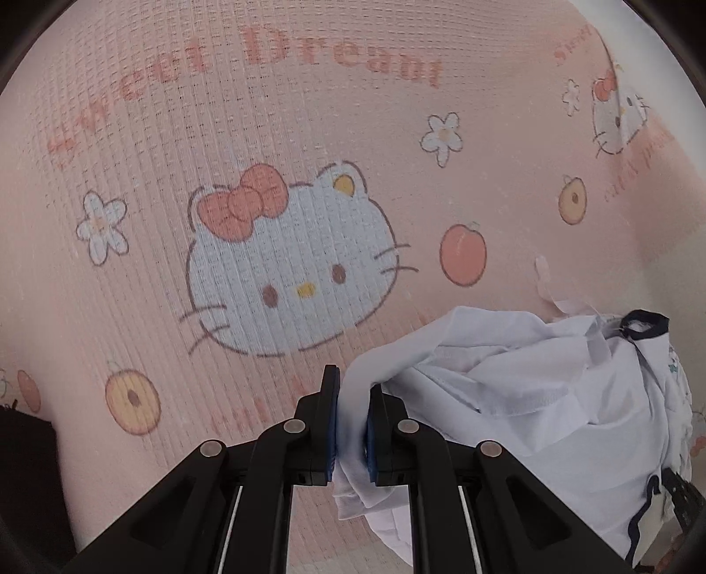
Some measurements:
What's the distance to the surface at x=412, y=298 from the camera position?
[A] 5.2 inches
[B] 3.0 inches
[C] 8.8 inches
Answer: C
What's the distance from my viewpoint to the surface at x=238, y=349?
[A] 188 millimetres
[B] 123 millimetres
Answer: A
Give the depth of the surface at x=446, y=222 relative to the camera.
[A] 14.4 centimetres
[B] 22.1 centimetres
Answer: B
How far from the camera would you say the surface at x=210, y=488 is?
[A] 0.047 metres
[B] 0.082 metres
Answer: A
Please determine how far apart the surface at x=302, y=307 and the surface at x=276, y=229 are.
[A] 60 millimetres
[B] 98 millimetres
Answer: A
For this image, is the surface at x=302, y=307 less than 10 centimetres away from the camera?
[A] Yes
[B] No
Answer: B
